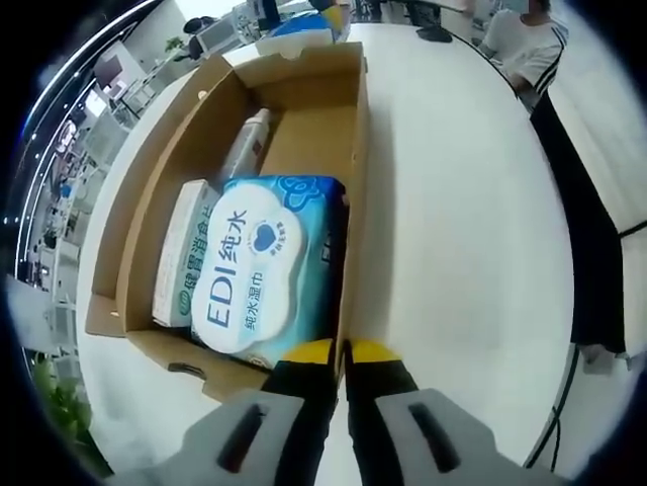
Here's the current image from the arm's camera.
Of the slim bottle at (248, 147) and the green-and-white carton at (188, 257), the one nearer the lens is the green-and-white carton.
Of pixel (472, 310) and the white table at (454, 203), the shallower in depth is pixel (472, 310).
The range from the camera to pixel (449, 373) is 13.4 centimeters.
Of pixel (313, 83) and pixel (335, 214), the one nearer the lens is pixel (335, 214).
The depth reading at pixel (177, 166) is 13.5 centimeters.
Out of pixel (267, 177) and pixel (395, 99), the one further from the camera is pixel (395, 99).
